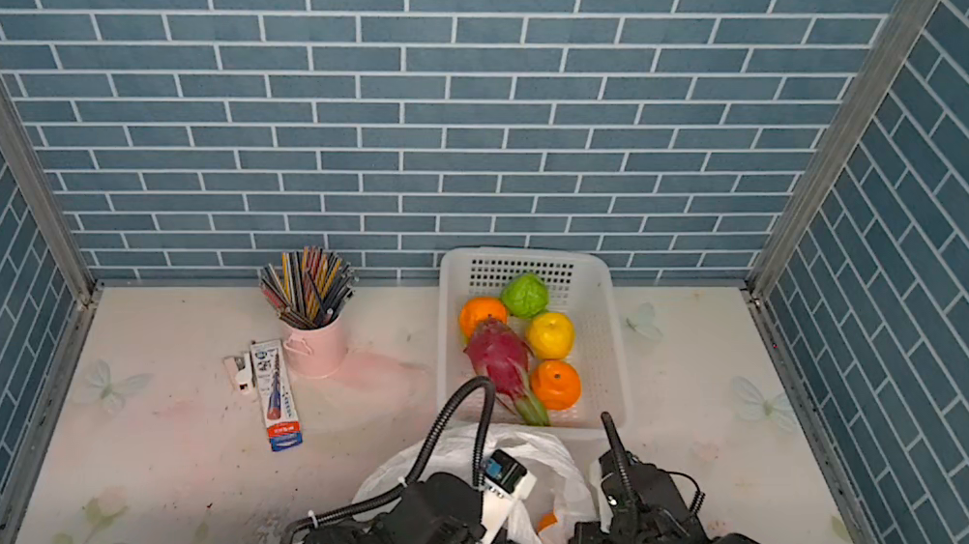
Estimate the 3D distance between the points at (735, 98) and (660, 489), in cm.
63.7
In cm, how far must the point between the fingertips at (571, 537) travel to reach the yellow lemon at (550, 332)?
33.1
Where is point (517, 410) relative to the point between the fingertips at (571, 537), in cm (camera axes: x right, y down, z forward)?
-3.6, -14.1, 17.1
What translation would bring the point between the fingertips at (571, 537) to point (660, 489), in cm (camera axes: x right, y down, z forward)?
3.0, -10.2, -21.2
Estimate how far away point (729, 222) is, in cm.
118.1
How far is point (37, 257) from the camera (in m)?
1.138
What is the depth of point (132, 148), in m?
1.062
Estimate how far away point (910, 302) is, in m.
0.922
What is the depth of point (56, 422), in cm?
105.9
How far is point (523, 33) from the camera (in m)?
0.930
